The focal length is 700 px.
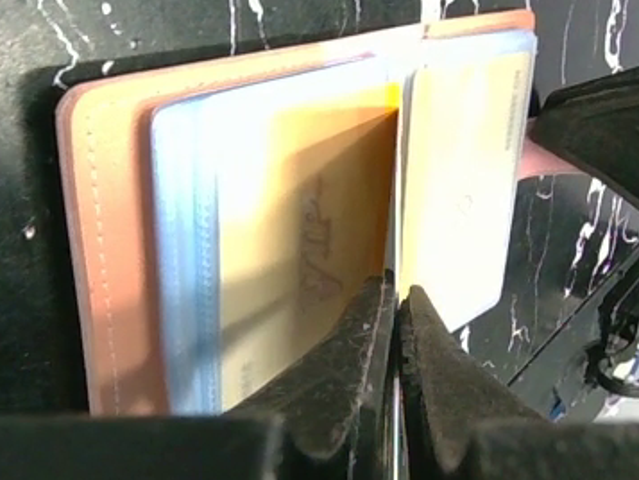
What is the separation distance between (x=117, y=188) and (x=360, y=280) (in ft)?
0.246

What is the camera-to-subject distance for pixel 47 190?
0.387ft

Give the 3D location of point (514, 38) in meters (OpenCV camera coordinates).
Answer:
(0.056, -0.058, 0.196)

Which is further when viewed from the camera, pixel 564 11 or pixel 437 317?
pixel 564 11

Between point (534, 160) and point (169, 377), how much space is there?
152mm

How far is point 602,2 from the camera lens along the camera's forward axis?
25.9 centimetres

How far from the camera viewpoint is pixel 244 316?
0.495 feet

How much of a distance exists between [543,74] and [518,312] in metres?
0.108

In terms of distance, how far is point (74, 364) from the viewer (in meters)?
0.134

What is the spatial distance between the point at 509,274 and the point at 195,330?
169 mm

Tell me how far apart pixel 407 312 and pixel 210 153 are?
0.151 ft

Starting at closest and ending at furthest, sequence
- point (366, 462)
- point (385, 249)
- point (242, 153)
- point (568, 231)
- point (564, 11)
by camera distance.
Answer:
point (366, 462) → point (242, 153) → point (385, 249) → point (564, 11) → point (568, 231)

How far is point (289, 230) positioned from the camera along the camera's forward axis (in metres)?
0.153

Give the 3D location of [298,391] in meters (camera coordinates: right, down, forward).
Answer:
(-0.003, 0.019, 0.090)

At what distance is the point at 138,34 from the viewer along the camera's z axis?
0.394 feet

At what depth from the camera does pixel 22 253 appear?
0.390 feet

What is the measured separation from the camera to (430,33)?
179mm

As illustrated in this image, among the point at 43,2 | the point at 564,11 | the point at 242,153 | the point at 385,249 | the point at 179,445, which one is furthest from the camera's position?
the point at 564,11

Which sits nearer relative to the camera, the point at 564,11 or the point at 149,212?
the point at 149,212

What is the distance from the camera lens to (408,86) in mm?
171

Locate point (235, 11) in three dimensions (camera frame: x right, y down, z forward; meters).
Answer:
(-0.016, -0.043, 0.133)

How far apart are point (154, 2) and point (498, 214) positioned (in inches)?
5.32
